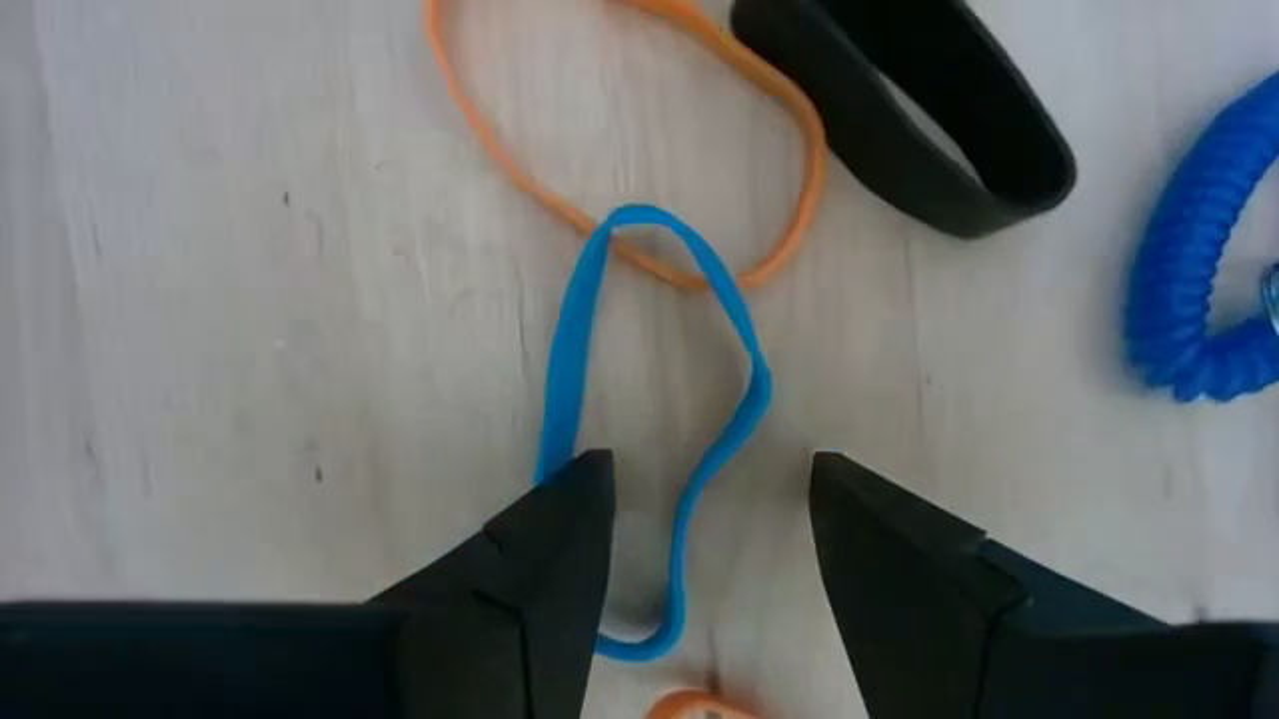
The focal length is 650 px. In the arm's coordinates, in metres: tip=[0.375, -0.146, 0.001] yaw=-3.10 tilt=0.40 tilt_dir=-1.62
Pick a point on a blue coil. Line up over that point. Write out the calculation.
Blue coil: at (1220, 362)
Going straight down, the gripper lands at: (705, 478)
Gap right in the image ≈ 0.081 m
Gap up in the image ≈ 0.020 m
Image right, in the arm's axes = (cos(yaw), sin(yaw)) = (cos(-3.10), sin(-3.10)) = (-0.999, -0.042)
Image up, in the arm's axes = (-sin(yaw), cos(yaw)) = (0.042, -0.999)
Move = gap right × image right + gap up × image up = 0.081 × (-0.999, -0.042) + 0.020 × (0.042, -0.999) = (-0.080, -0.023) m
New position = tip + move = (0.375, -0.146) + (-0.080, -0.023) = (0.295, -0.169) m
Length of the move = √((-0.080)² + (-0.023)²) = 0.083 m
Lined up already (within 0.02 m)? 0.083 ≥ 0.02, so no
